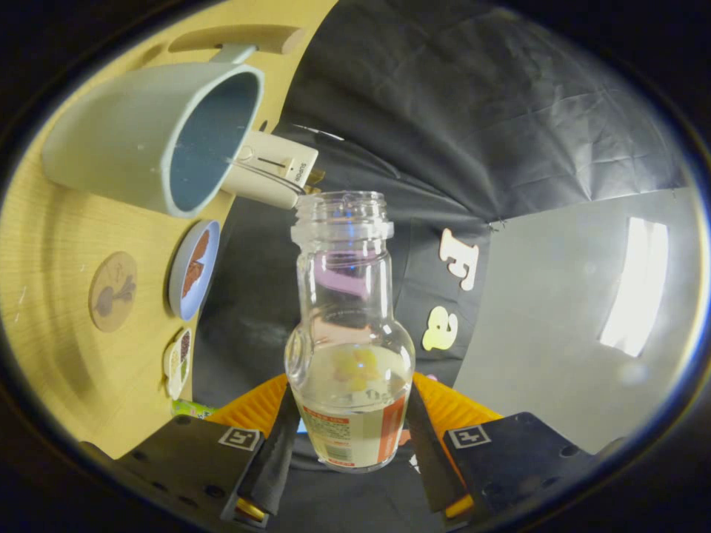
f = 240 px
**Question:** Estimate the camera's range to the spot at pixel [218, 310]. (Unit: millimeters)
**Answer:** About 684 millimeters.

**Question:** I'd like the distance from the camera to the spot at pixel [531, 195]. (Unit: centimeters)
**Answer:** About 103.8 centimeters.

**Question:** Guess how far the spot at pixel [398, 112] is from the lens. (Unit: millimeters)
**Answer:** About 621 millimeters.

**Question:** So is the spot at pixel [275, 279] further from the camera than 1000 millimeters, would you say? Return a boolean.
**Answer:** False

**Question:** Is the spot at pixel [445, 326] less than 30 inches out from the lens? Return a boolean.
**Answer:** False

